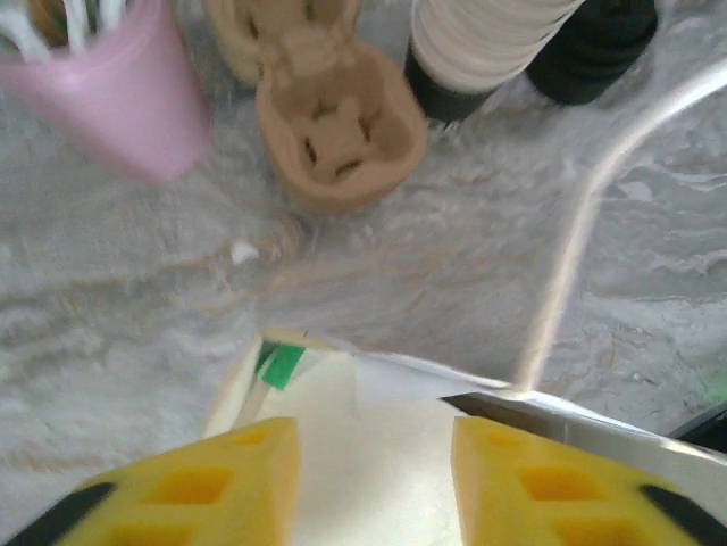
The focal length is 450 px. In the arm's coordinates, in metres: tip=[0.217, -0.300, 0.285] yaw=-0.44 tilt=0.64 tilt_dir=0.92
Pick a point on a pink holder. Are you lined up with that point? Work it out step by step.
Pink holder: pixel (125, 99)
Spot straight below the gripper: (325, 378)
Offset right in the picture ≈ -0.122 m
Offset up in the picture ≈ 0.165 m
Picture right, in the arm's axes = (cos(yaw), sin(yaw)) = (cos(-0.44), sin(-0.44)) = (0.905, -0.426)
Picture up, in the arm's axes = (-sin(yaw), cos(yaw)) = (0.426, 0.905)
Move = offset right × picture right + offset up × picture up = -0.122 × (0.905, -0.426) + 0.165 × (0.426, 0.905) = (-0.040, 0.201) m
Goal = tip + move = (0.217, -0.300) + (-0.040, 0.201) = (0.177, -0.099) m
Length of the move = √((-0.040)² + 0.201²) = 0.205 m
Lined up (within 0.02 m)? 0.205 ≥ 0.02, so no
